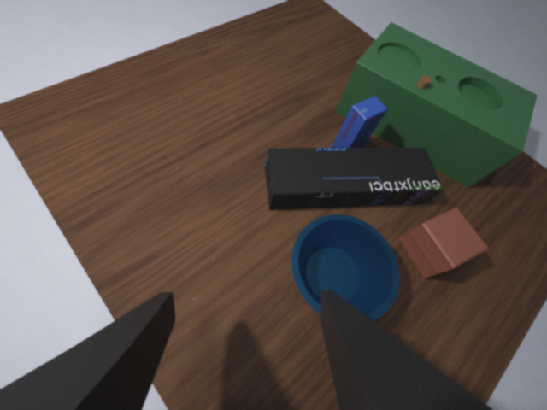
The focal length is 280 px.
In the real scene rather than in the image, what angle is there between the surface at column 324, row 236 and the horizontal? ~66 deg
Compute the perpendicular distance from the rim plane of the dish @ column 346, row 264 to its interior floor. ~1.0 in
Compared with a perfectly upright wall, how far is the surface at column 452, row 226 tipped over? ~90 deg
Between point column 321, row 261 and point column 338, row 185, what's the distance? ~2.3 in
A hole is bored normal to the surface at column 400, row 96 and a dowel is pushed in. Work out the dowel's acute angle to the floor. ~0 deg
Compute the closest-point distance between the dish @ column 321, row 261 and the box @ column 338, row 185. ~0.7 in
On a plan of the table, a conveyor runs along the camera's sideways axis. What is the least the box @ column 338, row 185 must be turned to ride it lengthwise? ~6 deg
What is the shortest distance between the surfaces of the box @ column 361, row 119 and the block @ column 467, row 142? ~0.9 in
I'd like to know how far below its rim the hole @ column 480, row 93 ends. ~0.3 in
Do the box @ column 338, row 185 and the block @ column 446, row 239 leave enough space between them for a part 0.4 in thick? yes
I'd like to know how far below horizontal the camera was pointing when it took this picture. ~63 deg
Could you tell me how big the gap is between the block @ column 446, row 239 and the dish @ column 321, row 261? ~1.1 in
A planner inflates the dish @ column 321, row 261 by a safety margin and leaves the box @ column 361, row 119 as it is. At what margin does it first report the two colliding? ~2.6 in
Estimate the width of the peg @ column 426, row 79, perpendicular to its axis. ~0.3 in
